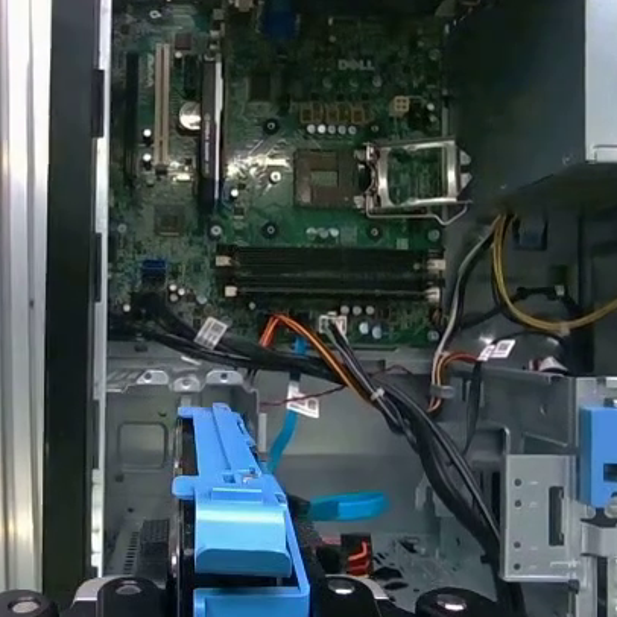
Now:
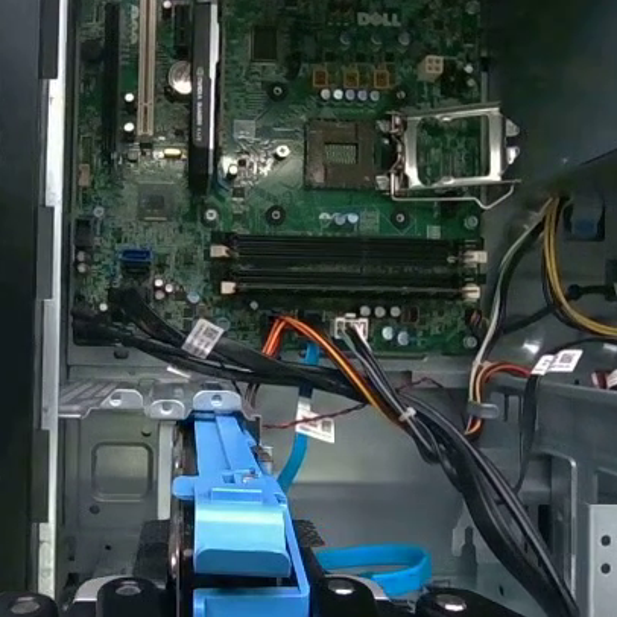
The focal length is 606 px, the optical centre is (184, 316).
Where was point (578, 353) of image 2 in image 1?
[512, 342]
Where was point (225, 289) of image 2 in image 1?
[228, 292]
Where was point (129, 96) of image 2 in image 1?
[147, 131]
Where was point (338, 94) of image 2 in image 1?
[321, 129]
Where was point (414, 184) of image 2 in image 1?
[385, 204]
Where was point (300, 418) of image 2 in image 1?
[290, 397]
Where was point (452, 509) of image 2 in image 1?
[415, 473]
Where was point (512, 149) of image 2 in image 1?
[465, 175]
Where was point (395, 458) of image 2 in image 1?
[367, 429]
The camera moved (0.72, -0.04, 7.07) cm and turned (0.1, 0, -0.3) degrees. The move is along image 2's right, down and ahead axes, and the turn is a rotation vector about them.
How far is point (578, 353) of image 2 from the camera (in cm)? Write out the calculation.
Match in image 1: (512, 342)
Lens distortion: small
Corrected for the turn = (512, 342) rotated by (-0.1, 0, 0.3) degrees = (512, 345)
Disparity in x = 512 - 578 = -66 px
Pixels from centre = 512 - 184 = 328 px
Depth = (focal length * move right - pixels from centre * move ahead) / disparity = (606 * 0.72 - 328 * 7.07) / (-66) = (436.32 - 2318.96) / (-66) = -1882.64 / (-66) = 28.5 cm
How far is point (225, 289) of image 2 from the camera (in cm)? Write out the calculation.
Match in image 1: (228, 292)
Lens distortion: small
Corrected for the turn = (228, 292) rotated by (-0.1, 0, 0.3) degrees = (228, 293)
Disparity in y = 293 - 289 = 4 px, too small to triangulate
Depth ~ 33.9 cm
